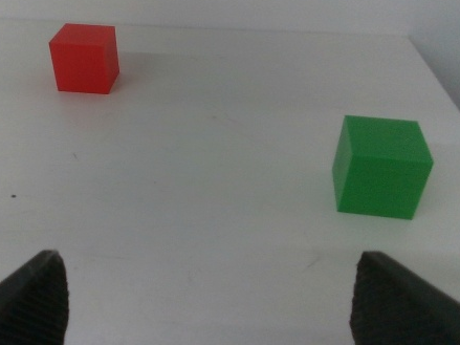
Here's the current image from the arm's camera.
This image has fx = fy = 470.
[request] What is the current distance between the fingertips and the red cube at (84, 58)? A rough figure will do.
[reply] approximately 375 millimeters
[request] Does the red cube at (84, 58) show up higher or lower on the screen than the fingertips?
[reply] higher
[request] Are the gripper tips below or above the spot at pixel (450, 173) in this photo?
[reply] below
